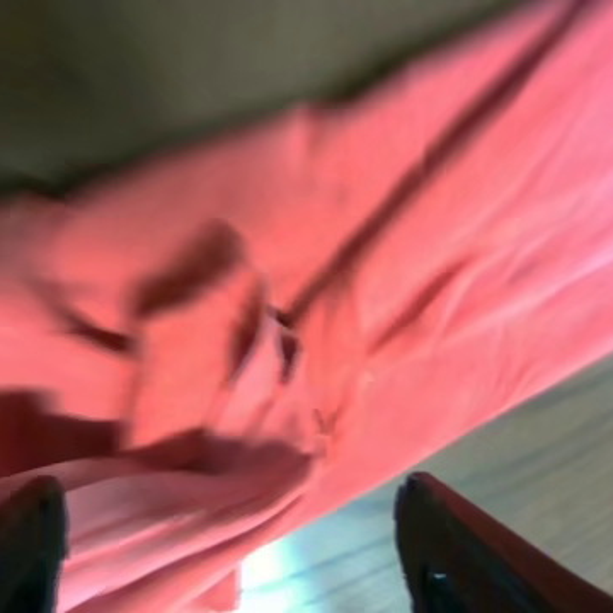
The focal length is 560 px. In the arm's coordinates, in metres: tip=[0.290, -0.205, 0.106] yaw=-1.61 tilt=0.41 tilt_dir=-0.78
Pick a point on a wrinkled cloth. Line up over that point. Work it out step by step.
Wrinkled cloth: at (157, 341)
Where the gripper would land: (142, 354)
Gap right in the image ≈ 0.006 m
Gap up in the image ≈ 0.004 m
Image right, in the arm's axes = (cos(yaw), sin(yaw)) = (cos(-1.61), sin(-1.61)) = (-0.039, -0.999)
Image up, in the arm's axes = (-sin(yaw), cos(yaw)) = (0.999, -0.039)
Move = gap right * image right + gap up * image up = 0.006 * (-0.039, -0.999) + 0.004 * (0.999, -0.039) = (0.004, -0.006) m
Target = tip + move = (0.290, -0.205) + (0.004, -0.006) = (0.294, -0.211) m
Length of the move = sqrt(0.004^2 + (-0.006)^2) = 0.007 m
Lined up before moving (within 0.02 m)? 0.007 < 0.02, so yes
